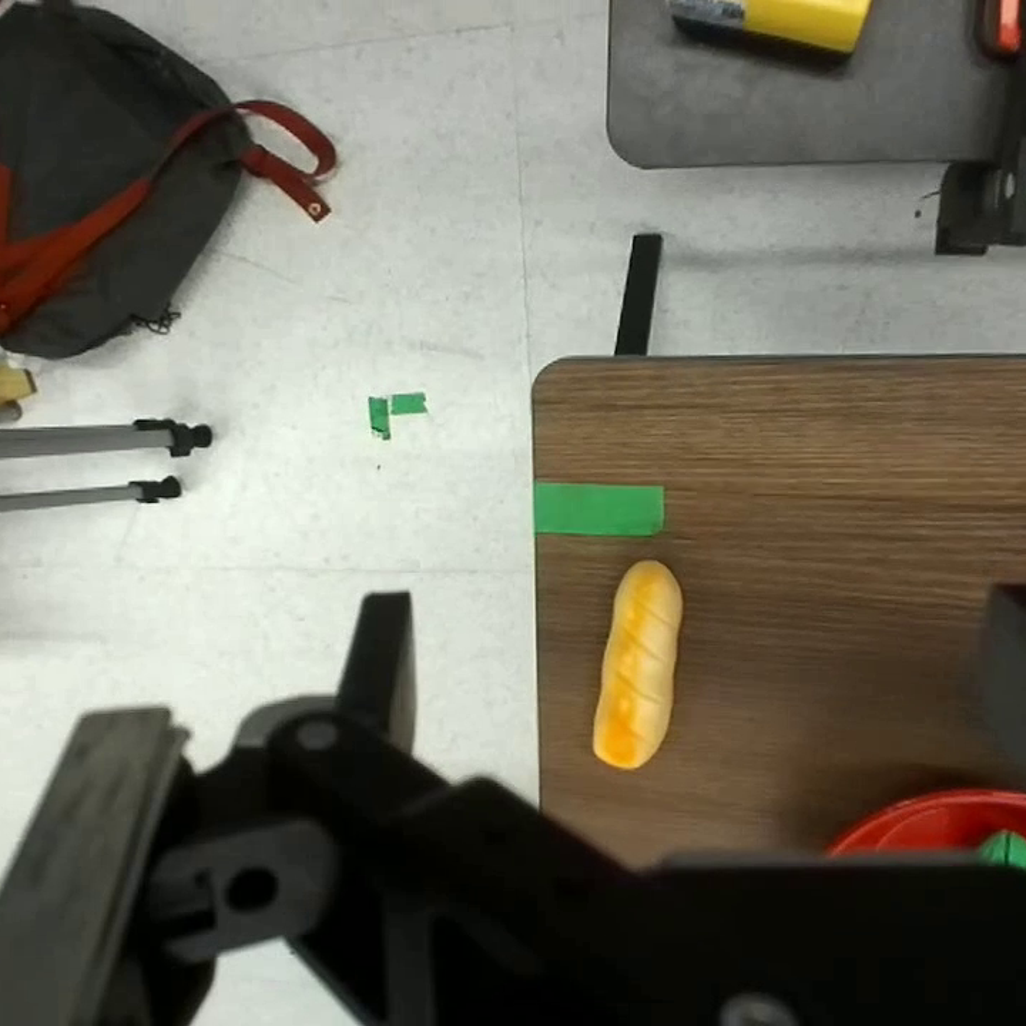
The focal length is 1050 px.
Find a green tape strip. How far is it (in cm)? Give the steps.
Position in the image: (606, 510)
Edge pixels: (535, 507), (665, 512)
Size in pixels = √((665 − 535)² + (512 − 507)²) = 130 px
Actual size ≈ 6.1 cm
Distance from the camera = focal length × actual size ÷ size in pixels = 1050 × 6.1 ÷ 130 = 49.3 cm
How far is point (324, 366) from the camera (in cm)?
126.3
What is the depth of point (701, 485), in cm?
47.5
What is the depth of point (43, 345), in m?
1.195
